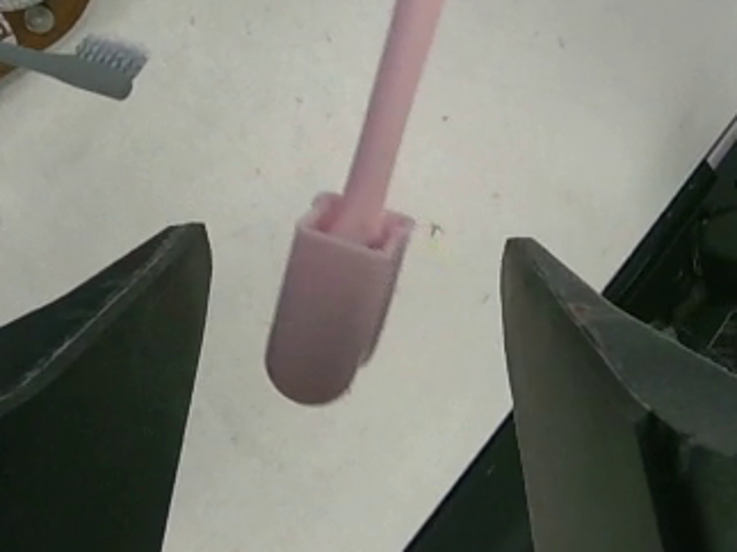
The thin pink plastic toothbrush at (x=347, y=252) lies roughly 3 cm from the fingertips.
